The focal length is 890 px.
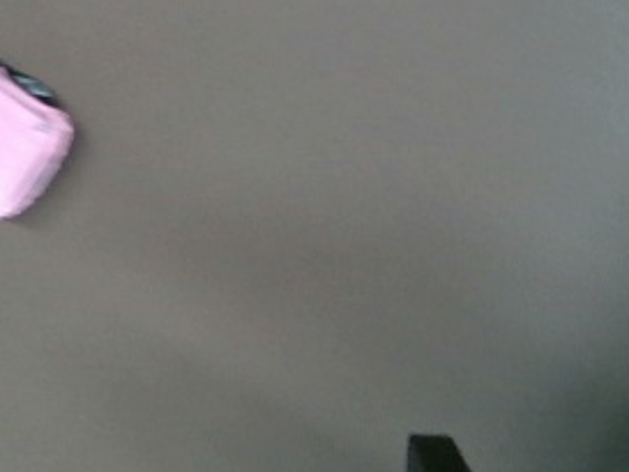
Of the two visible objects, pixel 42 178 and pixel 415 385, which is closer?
pixel 42 178

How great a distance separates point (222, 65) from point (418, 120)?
0.077 m

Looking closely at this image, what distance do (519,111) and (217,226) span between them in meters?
0.124

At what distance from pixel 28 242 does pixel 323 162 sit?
4.78 inches

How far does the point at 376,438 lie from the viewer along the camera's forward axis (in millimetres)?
386

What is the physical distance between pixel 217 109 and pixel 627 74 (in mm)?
154

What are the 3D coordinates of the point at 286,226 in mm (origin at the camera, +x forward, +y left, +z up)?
(354, 11, 4)

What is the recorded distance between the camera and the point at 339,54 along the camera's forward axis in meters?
0.333

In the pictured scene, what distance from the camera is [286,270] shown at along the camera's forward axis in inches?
14.16

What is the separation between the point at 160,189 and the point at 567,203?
15.8 centimetres

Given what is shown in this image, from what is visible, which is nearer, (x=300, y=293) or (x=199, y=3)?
(x=199, y=3)

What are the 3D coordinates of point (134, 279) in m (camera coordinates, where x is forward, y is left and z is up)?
(0.357, 0.072, -0.017)

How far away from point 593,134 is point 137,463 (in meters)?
0.228

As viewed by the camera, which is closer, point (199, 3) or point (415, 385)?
point (199, 3)

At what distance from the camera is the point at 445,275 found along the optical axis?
365 millimetres

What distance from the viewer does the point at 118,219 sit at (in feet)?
1.143

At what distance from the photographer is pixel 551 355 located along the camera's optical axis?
0.379 metres

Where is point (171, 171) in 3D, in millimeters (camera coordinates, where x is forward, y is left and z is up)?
(343, 56, 25)

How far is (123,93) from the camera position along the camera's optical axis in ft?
1.090

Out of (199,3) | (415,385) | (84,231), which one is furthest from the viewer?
(415,385)

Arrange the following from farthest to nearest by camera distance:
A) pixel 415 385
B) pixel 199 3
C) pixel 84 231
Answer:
pixel 415 385
pixel 84 231
pixel 199 3

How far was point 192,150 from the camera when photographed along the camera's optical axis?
1.120 ft

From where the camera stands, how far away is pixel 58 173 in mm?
340
